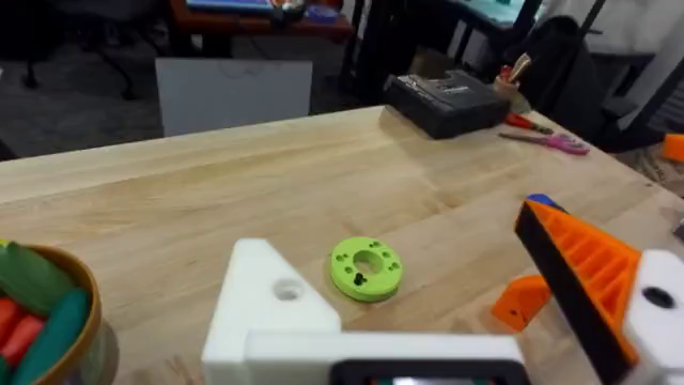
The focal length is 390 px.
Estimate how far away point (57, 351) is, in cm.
26.8
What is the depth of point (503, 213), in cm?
62.9
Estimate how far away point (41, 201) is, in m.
0.468
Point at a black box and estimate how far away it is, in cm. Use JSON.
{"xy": [452, 105], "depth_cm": 76.6}
